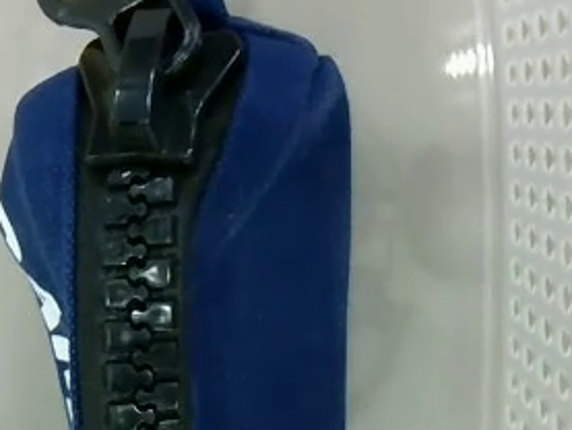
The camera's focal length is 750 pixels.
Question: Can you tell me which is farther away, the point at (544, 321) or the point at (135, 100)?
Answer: point at (544, 321)

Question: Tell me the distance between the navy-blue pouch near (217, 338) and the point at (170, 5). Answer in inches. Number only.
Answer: 2.8

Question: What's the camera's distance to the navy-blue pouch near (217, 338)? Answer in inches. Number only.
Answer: 6.1

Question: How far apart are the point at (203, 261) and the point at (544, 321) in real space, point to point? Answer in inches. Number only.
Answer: 4.3

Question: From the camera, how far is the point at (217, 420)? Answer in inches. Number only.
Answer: 6.2

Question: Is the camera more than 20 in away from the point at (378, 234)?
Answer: Nope

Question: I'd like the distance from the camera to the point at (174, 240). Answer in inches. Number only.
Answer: 5.5

